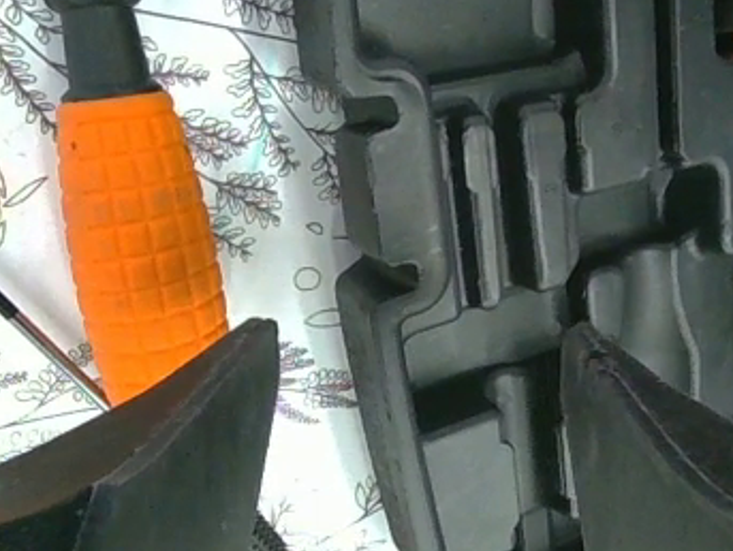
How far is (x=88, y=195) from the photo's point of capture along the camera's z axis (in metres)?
0.148

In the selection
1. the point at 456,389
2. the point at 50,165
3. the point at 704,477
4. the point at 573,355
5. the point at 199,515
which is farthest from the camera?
the point at 456,389

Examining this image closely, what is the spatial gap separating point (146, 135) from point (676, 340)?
0.144 metres

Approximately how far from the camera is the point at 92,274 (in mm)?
151

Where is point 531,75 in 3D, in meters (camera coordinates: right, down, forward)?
(0.036, -0.044, 0.177)

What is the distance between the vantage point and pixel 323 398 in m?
0.200

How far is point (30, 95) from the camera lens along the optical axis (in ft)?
0.523

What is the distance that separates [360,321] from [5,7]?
0.088 m

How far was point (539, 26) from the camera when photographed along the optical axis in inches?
6.97

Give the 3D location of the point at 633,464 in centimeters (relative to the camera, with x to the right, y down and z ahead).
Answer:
(3.1, 2.2, 9.6)

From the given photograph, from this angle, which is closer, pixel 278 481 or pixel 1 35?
pixel 1 35

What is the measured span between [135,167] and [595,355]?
3.33 inches

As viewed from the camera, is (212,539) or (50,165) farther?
(50,165)

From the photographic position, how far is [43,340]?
16.6 centimetres

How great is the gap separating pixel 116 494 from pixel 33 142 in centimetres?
10.4

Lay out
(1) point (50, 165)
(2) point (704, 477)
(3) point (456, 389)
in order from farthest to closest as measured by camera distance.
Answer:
1. (3) point (456, 389)
2. (1) point (50, 165)
3. (2) point (704, 477)

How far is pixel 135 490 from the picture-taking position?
81 mm

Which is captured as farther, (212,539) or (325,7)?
(325,7)

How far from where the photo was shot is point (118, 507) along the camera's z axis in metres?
0.077

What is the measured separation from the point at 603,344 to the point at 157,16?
107 mm

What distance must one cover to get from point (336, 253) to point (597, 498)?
0.303 ft

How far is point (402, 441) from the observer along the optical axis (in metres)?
0.171

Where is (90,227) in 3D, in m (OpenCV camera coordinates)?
(-0.048, -0.009, 0.149)
